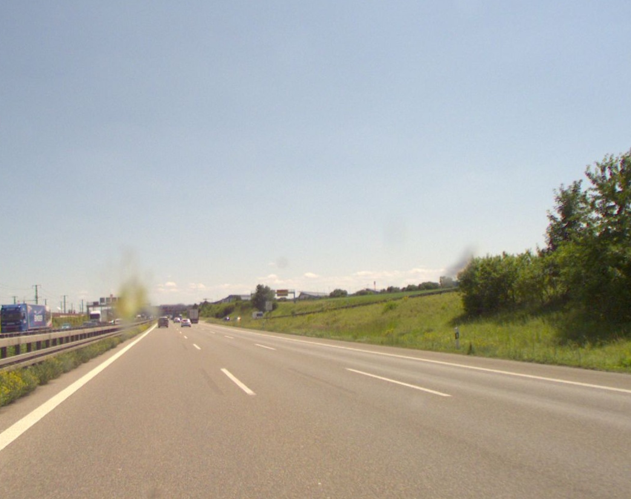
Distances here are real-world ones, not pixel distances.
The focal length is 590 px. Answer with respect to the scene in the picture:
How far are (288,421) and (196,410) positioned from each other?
5.66ft

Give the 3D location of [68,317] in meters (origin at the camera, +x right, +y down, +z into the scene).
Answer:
(-11.58, 3.03, 25.54)

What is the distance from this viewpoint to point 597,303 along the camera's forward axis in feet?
111

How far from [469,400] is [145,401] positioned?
19.1ft

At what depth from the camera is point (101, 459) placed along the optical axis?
5.79 metres

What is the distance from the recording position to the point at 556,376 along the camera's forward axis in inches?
643

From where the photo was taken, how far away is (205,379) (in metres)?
14.4

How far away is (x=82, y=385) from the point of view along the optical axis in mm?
12546

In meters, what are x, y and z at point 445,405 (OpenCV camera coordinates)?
(2.05, 2.64, 10.63)

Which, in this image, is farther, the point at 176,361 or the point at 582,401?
the point at 176,361

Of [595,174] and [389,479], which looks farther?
[595,174]

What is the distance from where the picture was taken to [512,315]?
132 ft

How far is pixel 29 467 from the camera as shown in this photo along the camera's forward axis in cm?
533

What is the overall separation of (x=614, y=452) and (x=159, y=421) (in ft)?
18.0

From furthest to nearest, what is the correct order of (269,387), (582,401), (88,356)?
1. (88,356)
2. (269,387)
3. (582,401)

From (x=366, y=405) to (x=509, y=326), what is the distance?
2843cm

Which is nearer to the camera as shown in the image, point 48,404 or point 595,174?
point 48,404

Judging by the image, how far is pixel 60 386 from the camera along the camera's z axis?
482 inches

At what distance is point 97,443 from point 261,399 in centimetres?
456

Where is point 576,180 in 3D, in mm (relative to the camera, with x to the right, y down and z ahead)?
(14687, -3767, 41384)

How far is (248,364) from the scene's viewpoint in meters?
19.1

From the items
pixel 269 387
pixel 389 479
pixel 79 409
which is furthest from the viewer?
pixel 269 387

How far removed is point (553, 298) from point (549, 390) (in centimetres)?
2706
